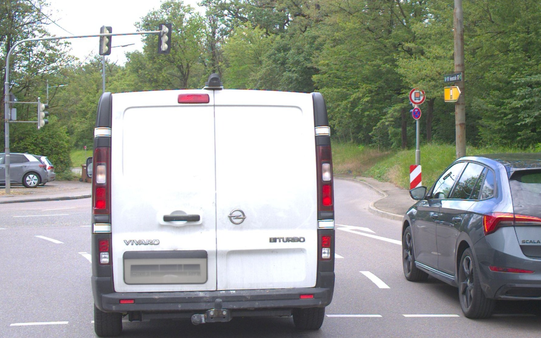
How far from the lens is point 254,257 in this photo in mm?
7442

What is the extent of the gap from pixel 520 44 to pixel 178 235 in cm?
2520

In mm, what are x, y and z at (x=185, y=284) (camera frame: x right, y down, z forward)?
(-595, 803, 7359)

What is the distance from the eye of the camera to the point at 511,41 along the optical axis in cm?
3108

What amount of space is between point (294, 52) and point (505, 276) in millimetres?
72139

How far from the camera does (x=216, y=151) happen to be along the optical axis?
7.44m

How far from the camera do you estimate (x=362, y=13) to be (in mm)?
55847

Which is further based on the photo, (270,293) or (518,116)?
(518,116)

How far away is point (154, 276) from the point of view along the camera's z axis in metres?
7.40

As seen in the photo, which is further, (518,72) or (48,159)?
(48,159)

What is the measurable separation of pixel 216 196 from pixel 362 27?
48.6m

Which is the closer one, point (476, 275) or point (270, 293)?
point (270, 293)

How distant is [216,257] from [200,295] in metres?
0.29

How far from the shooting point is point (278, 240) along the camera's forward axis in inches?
295

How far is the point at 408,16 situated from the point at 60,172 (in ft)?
67.3

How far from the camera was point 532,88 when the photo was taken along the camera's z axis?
3020 cm

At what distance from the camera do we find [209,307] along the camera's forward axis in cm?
740

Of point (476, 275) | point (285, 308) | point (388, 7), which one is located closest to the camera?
point (285, 308)

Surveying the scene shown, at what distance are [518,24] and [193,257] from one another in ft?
84.6

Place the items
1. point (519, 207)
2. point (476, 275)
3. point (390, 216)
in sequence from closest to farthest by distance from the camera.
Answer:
point (519, 207), point (476, 275), point (390, 216)

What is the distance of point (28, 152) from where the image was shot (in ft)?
150

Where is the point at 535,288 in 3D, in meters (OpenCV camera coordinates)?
(2.08, 0.93, 8.22)

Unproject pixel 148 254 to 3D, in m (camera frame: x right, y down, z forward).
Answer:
(-0.86, 0.60, 7.40)
